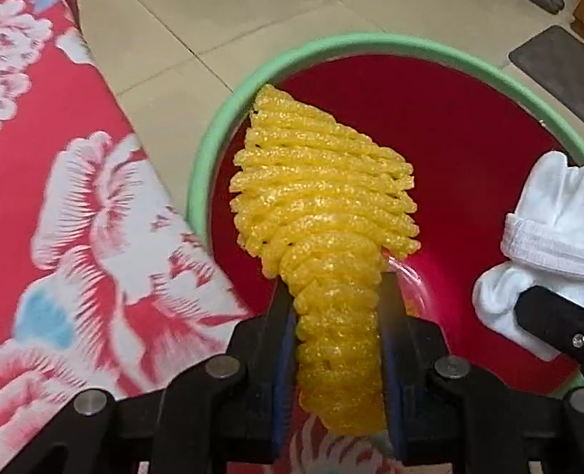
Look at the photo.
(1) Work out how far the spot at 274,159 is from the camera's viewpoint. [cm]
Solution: about 11.2cm
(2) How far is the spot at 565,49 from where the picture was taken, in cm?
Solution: about 122.1cm
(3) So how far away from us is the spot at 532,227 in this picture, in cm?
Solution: about 15.7cm
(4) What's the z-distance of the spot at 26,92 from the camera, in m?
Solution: about 0.198m
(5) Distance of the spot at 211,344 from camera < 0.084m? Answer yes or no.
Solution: no
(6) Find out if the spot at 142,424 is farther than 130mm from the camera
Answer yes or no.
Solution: no
